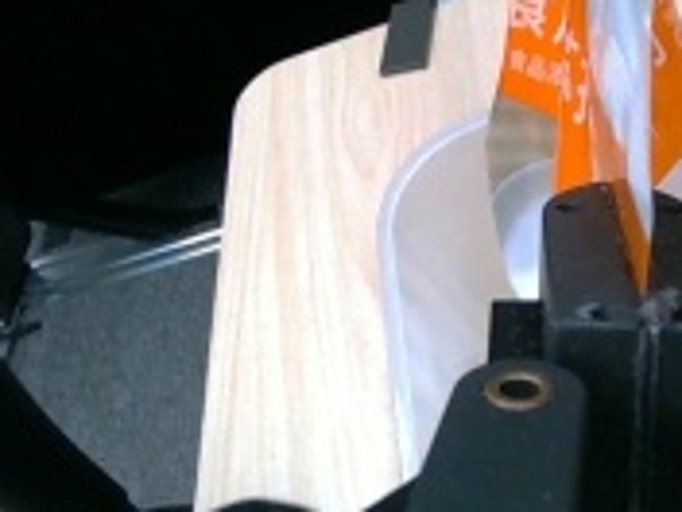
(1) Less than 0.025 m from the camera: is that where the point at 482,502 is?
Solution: No
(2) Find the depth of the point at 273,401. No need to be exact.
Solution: 0.30 m
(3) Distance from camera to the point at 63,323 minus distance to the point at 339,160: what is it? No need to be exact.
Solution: 1.05 m
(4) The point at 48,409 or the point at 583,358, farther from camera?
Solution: The point at 48,409
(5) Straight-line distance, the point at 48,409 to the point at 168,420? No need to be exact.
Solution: 0.22 m
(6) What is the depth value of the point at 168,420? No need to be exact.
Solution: 1.20 m
